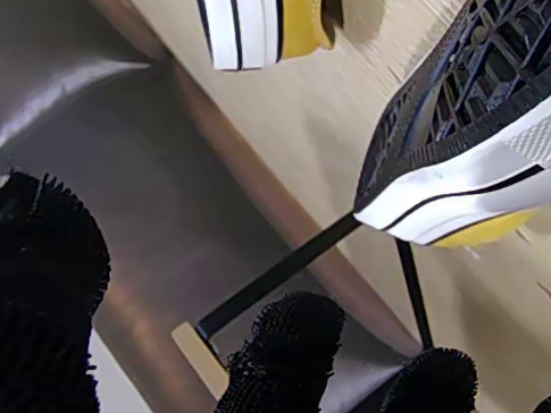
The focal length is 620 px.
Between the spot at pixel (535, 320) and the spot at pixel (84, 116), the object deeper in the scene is the spot at pixel (84, 116).
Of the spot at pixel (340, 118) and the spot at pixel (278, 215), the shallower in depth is the spot at pixel (340, 118).
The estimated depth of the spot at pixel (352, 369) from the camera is 0.529 m.
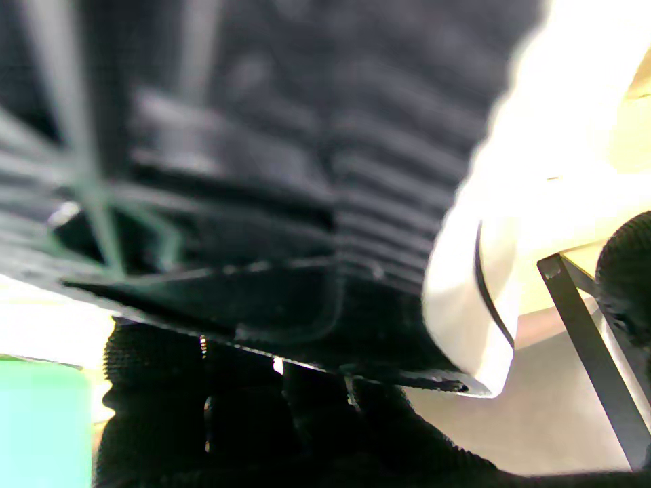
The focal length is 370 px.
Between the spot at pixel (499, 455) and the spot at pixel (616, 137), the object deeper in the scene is the spot at pixel (499, 455).
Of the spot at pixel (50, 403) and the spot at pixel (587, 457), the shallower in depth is the spot at pixel (50, 403).
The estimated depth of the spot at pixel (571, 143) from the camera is 0.123 m.
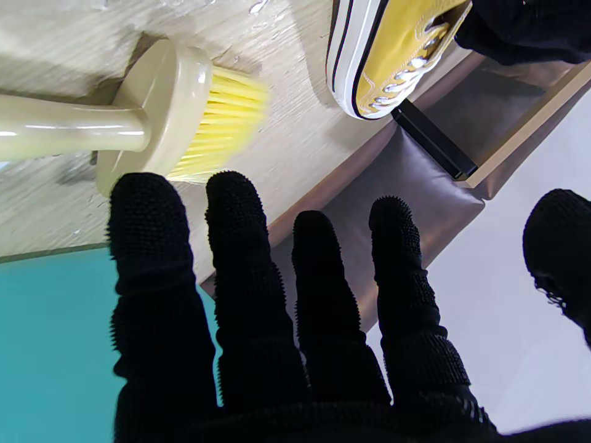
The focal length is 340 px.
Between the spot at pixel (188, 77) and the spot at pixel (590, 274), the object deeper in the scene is the spot at pixel (188, 77).
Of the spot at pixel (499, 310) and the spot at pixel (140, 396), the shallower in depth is the spot at pixel (140, 396).
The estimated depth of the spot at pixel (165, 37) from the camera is 0.152 m.
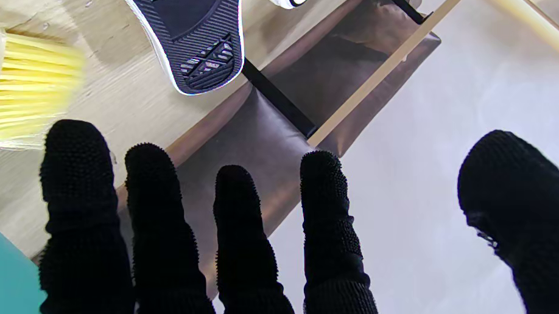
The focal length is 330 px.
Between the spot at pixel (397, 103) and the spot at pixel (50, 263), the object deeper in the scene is the spot at pixel (397, 103).
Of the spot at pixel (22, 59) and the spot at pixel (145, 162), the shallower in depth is the spot at pixel (145, 162).
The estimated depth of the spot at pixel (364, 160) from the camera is 0.622 m.
